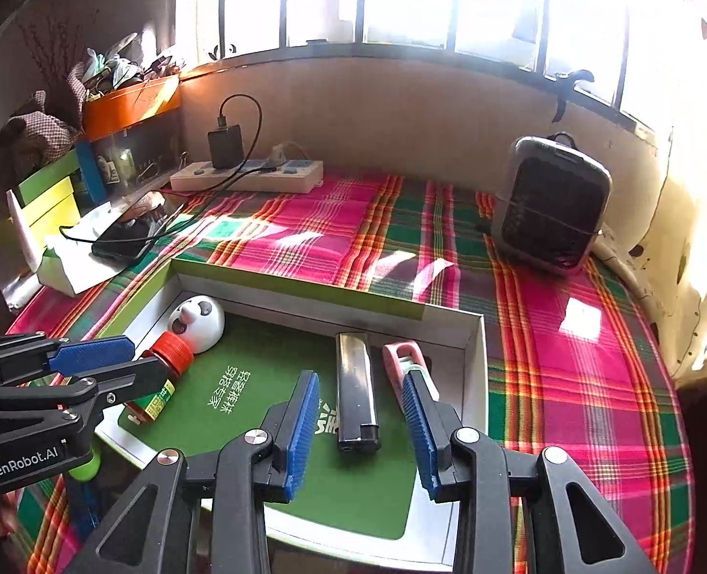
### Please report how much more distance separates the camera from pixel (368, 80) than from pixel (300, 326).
17 cm

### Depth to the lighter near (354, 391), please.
16 cm

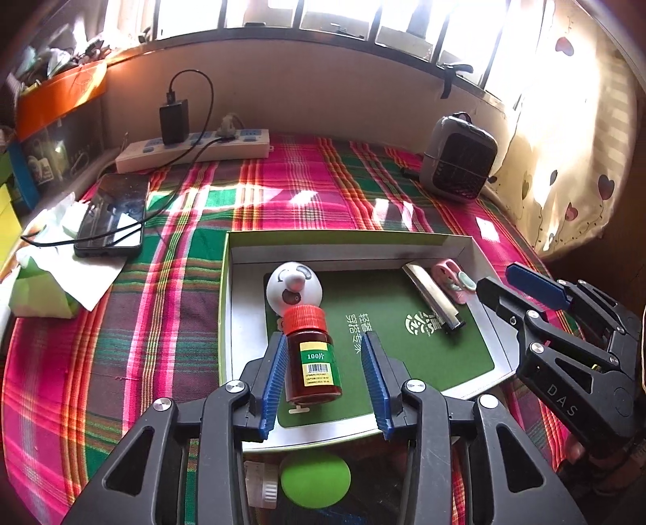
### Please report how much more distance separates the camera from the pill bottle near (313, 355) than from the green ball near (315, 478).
4 cm

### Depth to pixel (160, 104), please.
32 cm

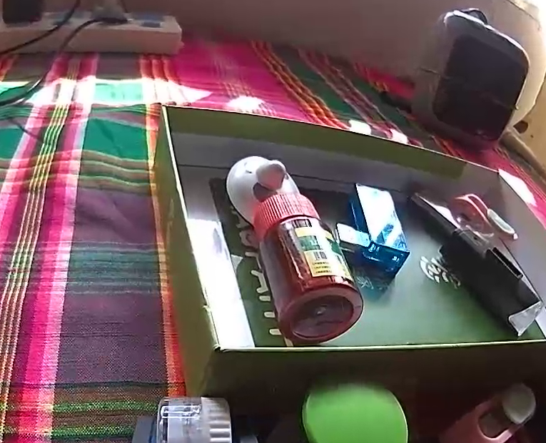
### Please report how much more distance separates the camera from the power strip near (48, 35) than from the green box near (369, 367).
22 cm

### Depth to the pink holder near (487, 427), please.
13 cm

